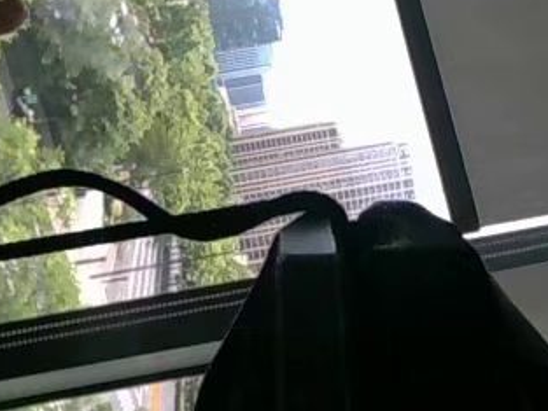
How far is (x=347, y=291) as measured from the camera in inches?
2.86

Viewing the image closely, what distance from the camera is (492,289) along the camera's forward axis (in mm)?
70

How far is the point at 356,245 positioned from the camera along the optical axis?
8.2 centimetres

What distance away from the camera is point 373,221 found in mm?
86

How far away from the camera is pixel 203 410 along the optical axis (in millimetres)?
66

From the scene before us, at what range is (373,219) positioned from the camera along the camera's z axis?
0.087 meters
